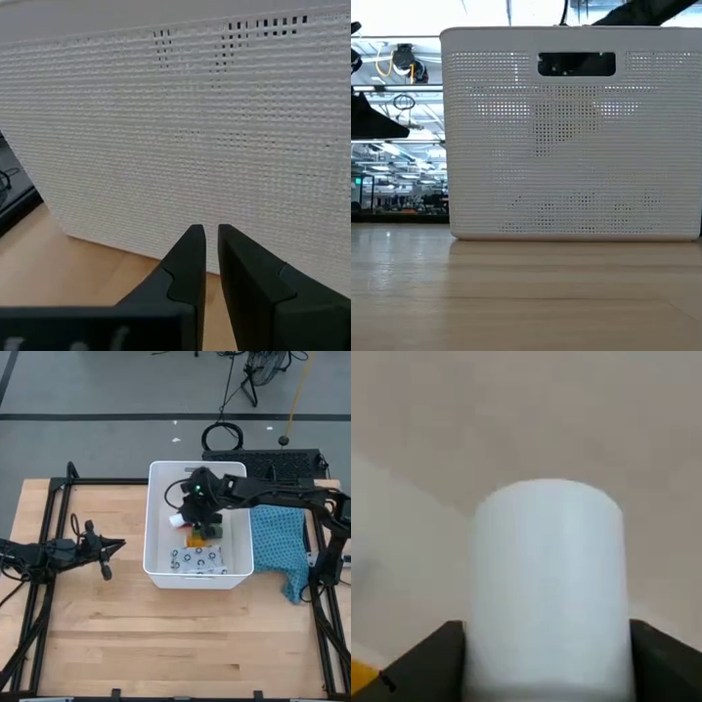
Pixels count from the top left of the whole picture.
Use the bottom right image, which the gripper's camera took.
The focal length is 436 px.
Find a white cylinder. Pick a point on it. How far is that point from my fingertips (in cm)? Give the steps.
Where the fingertips would meet: pixel (542, 637), depth ≈ 10.9 cm
White cylinder: pixel (547, 601), depth ≈ 9.1 cm
Ahead = object depth - fingertip depth = 9.1 - 10.9 = -1.8 cm
Right of the fingertips ≈ -0.1 cm
Down from the fingertips ≈ -1.1 cm
Straight-line distance = √(ahead² + right² + down²) = √((-1.8)² + (-0.1)² + (-1.1)²) = 2.1 cm
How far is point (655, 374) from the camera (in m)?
0.311
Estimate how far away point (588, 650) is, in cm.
8.7
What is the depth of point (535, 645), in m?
0.087
